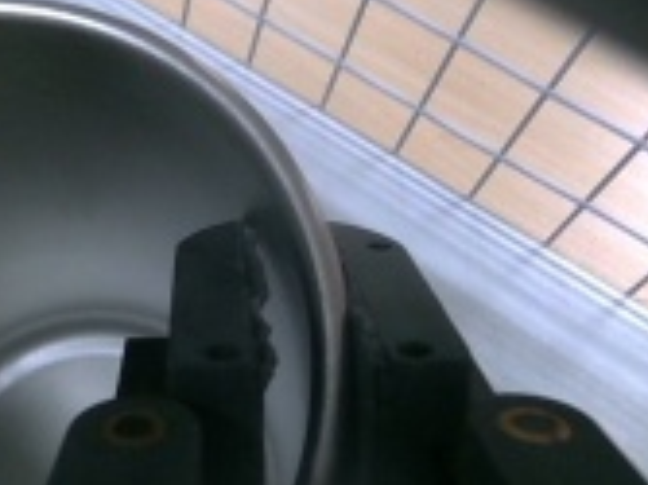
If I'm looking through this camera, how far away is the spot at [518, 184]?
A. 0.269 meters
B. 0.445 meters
A
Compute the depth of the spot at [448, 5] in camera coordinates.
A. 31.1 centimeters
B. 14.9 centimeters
A
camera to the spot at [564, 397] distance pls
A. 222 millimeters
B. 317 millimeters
A
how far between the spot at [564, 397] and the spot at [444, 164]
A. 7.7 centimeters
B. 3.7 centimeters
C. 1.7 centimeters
A
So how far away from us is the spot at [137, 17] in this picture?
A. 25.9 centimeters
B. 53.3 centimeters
A
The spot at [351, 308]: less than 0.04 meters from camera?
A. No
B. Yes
A
